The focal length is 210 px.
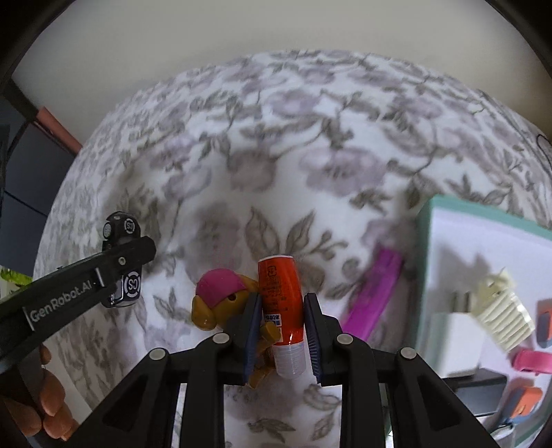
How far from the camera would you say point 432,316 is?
0.368ft

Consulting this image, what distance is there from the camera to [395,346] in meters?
0.119

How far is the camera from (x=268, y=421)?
11.8 cm

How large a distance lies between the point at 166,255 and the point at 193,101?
0.262 metres

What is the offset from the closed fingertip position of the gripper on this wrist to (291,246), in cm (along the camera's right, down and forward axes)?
(0.7, -3.3, 2.9)

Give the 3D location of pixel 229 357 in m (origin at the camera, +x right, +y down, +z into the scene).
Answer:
(-0.019, 0.044, 0.071)

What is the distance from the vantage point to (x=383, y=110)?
0.588 ft

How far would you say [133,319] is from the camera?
0.168 metres

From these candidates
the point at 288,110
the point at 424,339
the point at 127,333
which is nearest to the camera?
the point at 424,339

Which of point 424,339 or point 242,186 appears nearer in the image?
point 424,339

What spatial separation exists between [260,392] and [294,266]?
0.099 metres

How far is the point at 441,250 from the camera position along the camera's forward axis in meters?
0.128

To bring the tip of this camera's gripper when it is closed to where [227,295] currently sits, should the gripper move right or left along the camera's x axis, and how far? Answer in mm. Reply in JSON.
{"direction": "left", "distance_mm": 30}

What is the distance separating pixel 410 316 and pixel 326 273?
71 mm

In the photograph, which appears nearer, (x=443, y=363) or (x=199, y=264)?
(x=443, y=363)

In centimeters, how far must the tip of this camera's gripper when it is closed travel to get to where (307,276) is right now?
3.0

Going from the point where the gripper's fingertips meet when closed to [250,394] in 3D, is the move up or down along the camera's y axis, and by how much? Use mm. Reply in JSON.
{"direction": "down", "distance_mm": 77}

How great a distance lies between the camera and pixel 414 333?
0.102 metres

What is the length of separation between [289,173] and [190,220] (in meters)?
0.101

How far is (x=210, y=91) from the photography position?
26.8 cm

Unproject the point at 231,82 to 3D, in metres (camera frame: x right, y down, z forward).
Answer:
(-0.078, -0.259, 0.264)

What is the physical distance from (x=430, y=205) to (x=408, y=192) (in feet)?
0.137

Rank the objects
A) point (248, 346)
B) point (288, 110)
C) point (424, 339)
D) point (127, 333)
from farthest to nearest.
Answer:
point (288, 110) → point (127, 333) → point (424, 339) → point (248, 346)

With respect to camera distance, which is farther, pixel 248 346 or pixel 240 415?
pixel 240 415

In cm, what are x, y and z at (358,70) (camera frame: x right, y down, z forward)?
(11.3, -24.8, 21.4)

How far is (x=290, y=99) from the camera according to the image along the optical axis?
212 millimetres

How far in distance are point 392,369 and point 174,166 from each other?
27.1 centimetres
